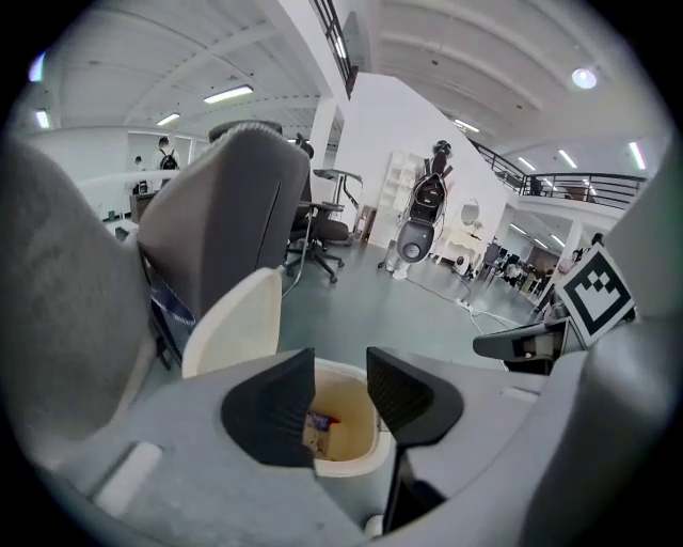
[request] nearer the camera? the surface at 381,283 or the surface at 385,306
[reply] surface at 385,306
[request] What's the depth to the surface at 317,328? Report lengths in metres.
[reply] 0.945
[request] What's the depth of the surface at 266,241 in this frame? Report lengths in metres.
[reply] 0.399
